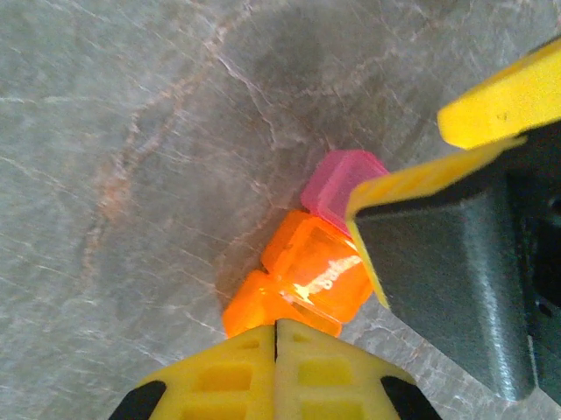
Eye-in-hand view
Identify the one closer to the camera: point (467, 343) or point (474, 192). Reply in plain English.
Point (474, 192) is closer to the camera.

How far does point (545, 325) lie from the point of view of this shot? Reply in plain English.
It's 6.6 centimeters away.

For this image, determine the depth of point (108, 31). Reply in plain English.
Roughly 11.0 centimeters from the viewpoint.

Between point (413, 222) and point (192, 147), which is nearer the lens? Reply in plain English.
Point (413, 222), I think.

I'd like the distance from the camera to point (524, 64). Reply in plain English.
Maybe 11.4 centimeters.

So how far is point (413, 222) from point (467, 343)? Reply in plain English.
Somewhere around 3.5 centimeters.

